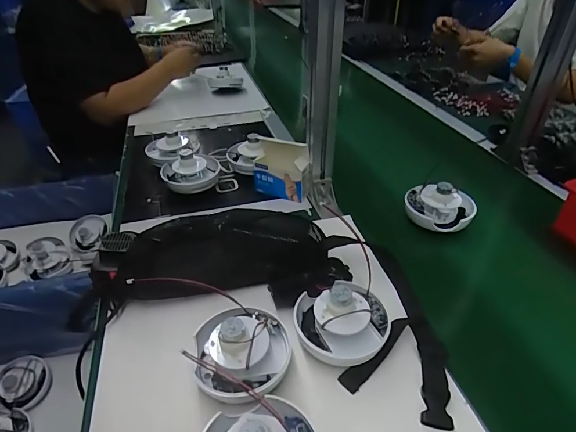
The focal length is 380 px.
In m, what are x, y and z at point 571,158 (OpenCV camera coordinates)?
(0.529, -0.108, 0.715)

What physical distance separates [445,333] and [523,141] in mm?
440

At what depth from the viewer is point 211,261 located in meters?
0.513

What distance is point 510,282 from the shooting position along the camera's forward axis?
0.813 meters

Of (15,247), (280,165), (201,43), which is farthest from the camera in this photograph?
(201,43)

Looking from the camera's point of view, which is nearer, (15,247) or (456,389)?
(456,389)

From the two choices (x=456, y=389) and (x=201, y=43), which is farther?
(x=201, y=43)

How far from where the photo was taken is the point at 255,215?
1.831 feet

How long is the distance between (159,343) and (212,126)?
701mm

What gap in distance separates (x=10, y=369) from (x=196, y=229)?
0.615 m

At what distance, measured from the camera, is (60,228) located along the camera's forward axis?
3.681ft

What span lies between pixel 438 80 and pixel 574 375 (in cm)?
82.9

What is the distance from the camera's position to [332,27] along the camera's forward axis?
0.539m

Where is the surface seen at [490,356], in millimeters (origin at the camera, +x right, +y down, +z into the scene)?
(430, 299, 813)

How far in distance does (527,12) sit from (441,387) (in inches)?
55.82

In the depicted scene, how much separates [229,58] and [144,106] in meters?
0.558

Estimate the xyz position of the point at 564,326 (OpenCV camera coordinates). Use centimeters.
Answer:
(53.5, 21.3, 74.2)

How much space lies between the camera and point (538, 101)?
72.8 cm

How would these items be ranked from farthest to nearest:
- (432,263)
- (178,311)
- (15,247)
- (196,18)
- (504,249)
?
(196,18), (15,247), (432,263), (504,249), (178,311)

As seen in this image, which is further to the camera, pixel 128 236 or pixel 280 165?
pixel 280 165

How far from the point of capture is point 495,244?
0.837 meters

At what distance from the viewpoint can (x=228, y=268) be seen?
517 mm

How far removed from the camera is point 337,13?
1.762ft
